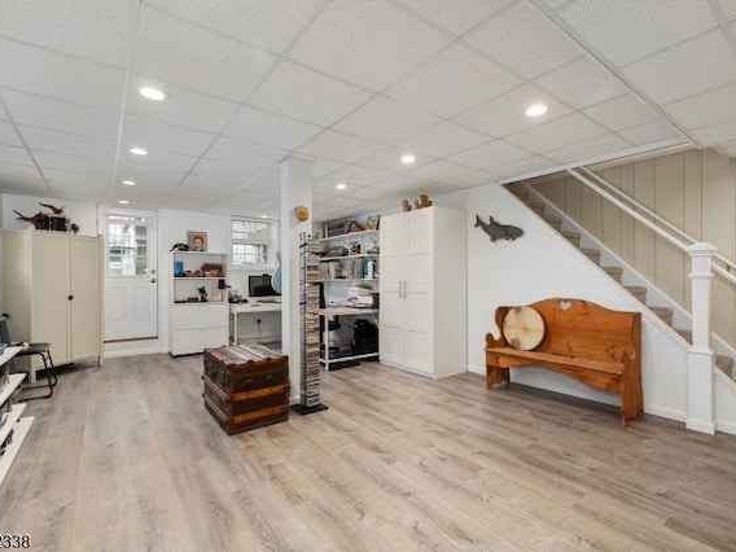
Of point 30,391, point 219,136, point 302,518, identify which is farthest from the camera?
point 30,391

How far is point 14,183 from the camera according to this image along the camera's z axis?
15.6 ft

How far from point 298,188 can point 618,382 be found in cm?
343

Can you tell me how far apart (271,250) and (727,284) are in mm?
6859

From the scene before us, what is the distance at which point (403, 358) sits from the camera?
5.19m

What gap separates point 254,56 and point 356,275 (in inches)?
184

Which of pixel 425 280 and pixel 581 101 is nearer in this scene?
pixel 581 101

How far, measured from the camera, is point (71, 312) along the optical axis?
520cm

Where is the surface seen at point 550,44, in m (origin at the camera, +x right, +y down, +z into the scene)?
(0.93, -1.18, 1.91)

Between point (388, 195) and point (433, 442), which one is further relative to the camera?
point (388, 195)

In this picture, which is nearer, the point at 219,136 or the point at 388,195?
the point at 219,136

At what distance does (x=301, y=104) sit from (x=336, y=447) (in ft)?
8.20

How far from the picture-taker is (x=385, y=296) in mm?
5511

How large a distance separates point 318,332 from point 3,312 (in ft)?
13.6

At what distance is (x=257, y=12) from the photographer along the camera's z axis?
1.70 m

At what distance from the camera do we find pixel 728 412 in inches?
118

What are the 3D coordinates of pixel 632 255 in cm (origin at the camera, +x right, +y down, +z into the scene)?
(309, -23, 434)

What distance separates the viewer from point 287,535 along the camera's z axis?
1890 mm

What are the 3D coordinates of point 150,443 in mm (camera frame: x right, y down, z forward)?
(-1677, 1300, 2962)

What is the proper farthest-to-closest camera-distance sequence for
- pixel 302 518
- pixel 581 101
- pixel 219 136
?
1. pixel 219 136
2. pixel 581 101
3. pixel 302 518

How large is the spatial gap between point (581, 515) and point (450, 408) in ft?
5.57

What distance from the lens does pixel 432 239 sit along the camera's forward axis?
4.78m

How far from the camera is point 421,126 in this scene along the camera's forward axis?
2998mm
